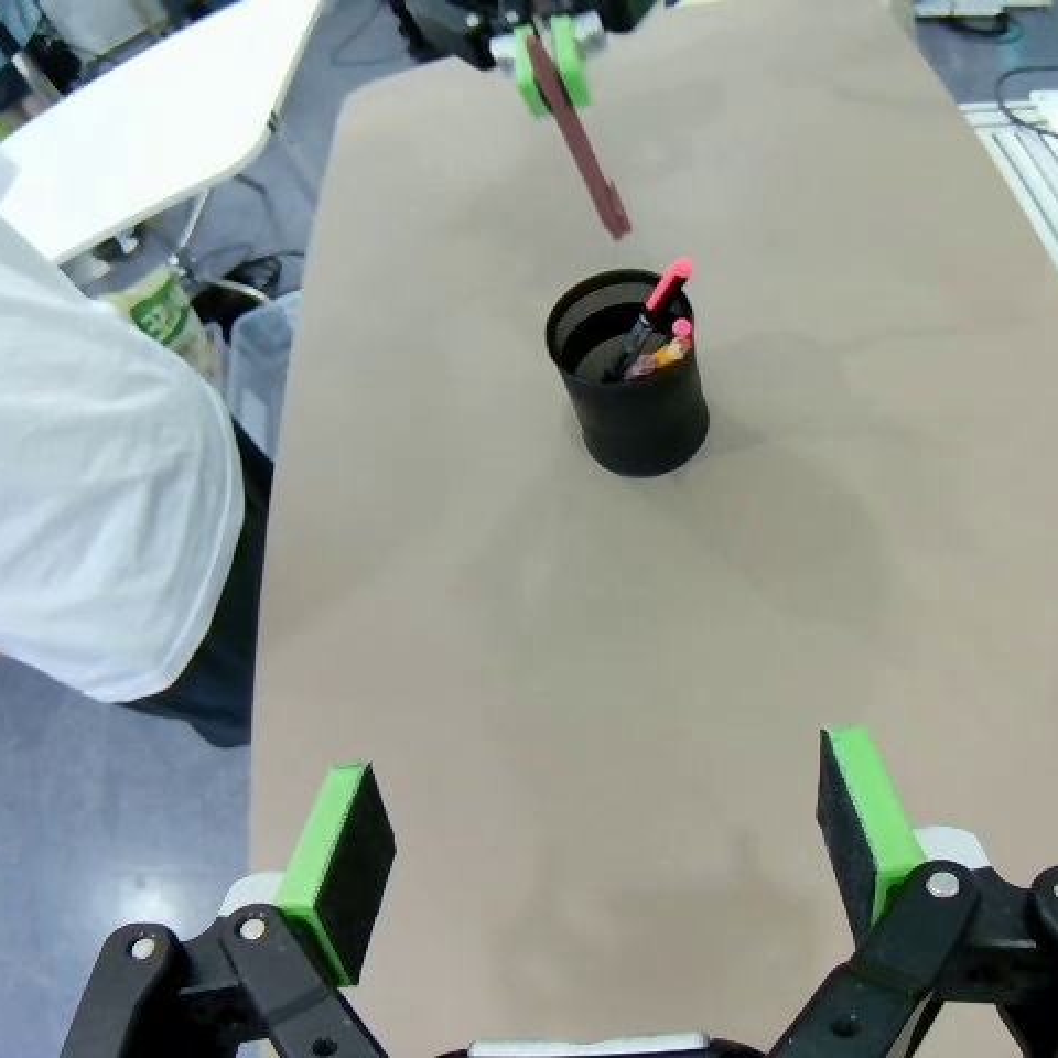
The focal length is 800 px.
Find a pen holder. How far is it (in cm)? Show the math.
Pixel: (642, 424)
Opposite edges: (593, 276), (670, 471)
Span in pixels = √((670 − 593)² + (471 − 276)²) = 210 px
Real span ≈ 12.7 cm
Distance = focal length × real span ÷ span in pixels = 800 × 12.7 ÷ 210 = 48.4 cm
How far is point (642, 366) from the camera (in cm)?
41.7
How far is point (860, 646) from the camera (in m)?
0.425
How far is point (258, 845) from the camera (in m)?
0.451
